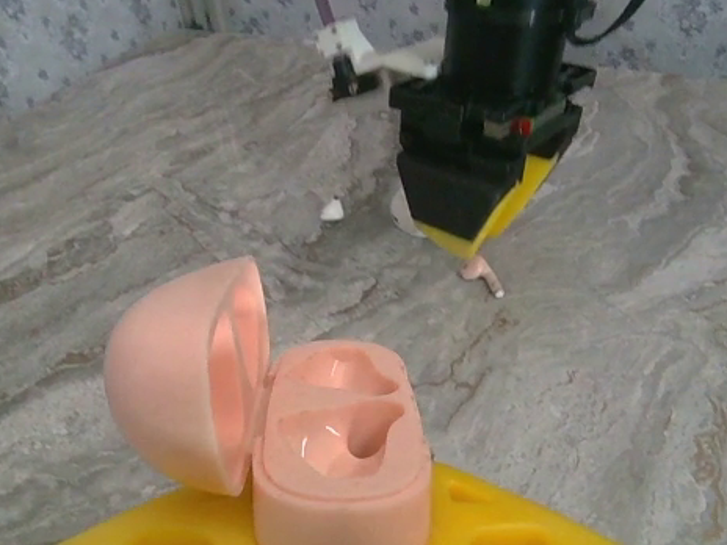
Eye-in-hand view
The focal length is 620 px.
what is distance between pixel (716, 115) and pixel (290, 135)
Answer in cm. 35.0 cm.
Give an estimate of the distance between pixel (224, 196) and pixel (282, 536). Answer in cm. 41.9 cm.
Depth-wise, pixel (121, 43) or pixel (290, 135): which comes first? Pixel (290, 135).
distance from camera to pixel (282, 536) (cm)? 6.3 cm.
